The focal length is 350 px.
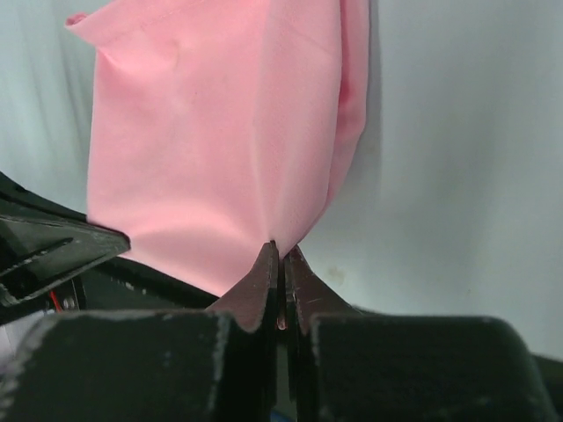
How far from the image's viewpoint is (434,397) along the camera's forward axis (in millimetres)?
28

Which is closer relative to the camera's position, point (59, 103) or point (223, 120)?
point (223, 120)

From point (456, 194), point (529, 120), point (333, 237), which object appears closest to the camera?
point (529, 120)

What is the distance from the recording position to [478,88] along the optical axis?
0.451 ft

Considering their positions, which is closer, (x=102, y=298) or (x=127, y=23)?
(x=127, y=23)

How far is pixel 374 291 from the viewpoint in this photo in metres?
0.187

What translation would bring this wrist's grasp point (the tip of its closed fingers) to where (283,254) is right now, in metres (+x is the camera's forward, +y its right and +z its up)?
(-0.021, 0.001, 0.001)

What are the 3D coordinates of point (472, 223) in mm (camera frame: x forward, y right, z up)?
(150, 83, -5)

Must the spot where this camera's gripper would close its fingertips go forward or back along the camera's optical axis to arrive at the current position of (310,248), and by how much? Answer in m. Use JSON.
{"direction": "forward", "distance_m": 0.056}

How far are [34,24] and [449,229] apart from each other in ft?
1.377

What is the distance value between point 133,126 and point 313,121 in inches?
5.70

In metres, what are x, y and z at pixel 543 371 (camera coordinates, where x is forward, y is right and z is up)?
(0.146, 0.112, -0.069)

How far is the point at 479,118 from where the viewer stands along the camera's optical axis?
0.139 meters

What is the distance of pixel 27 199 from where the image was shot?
0.240 m

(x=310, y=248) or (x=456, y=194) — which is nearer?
(x=456, y=194)

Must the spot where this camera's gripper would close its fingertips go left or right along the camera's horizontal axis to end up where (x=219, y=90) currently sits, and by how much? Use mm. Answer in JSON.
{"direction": "left", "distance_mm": 37}

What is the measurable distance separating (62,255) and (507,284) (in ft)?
0.879

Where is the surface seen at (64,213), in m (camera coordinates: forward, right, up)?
(0.243, -0.157, -0.001)

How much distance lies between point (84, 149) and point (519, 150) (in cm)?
35.8

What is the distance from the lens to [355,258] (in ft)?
0.619

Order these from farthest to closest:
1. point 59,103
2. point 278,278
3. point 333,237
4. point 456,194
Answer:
point 59,103 → point 333,237 → point 456,194 → point 278,278

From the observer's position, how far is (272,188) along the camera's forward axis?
160mm

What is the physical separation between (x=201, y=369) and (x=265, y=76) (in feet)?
0.510

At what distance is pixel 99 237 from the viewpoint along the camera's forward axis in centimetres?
23.7

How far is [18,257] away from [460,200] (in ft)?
0.905

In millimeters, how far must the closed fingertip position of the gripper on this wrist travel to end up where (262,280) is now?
50

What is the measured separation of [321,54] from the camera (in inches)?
5.81
